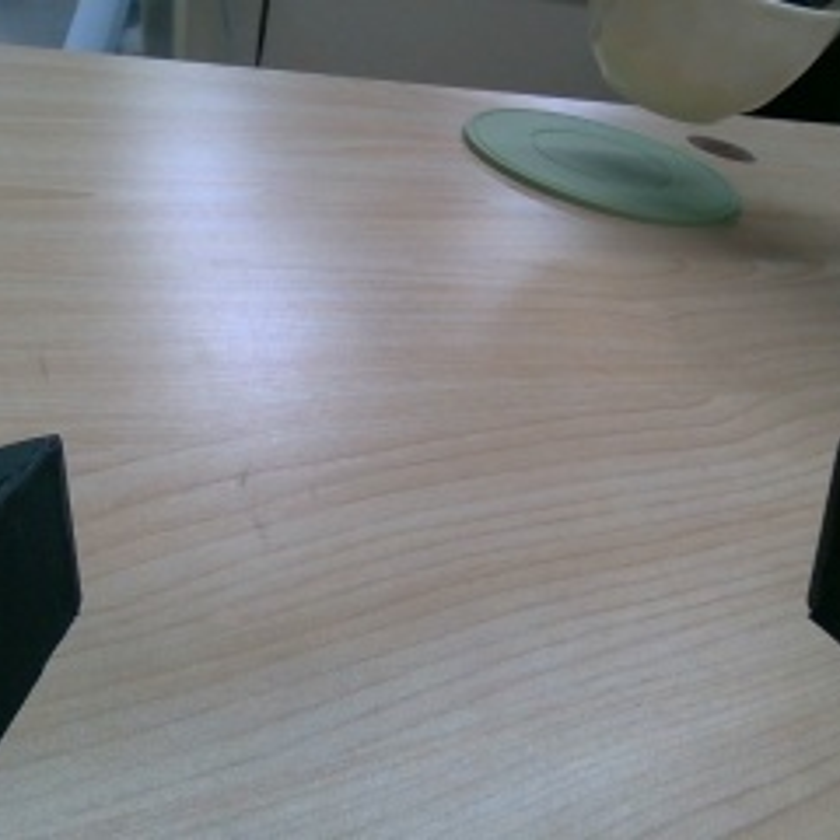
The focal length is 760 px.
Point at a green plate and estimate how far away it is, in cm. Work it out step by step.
Pixel: (603, 166)
Endpoints: (463, 127), (739, 206)
Size in pixels = √((739 − 463)² + (206 − 127)²) = 287 px
Physical size ≈ 15.8 cm
Depth = focal length × physical size / size in pixels = 760 × 15.8 / 287 = 41.8 cm
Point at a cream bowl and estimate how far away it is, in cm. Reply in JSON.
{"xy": [705, 54], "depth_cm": 33.2}
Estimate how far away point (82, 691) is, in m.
0.14
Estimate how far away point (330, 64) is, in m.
1.53
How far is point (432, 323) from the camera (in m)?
0.26
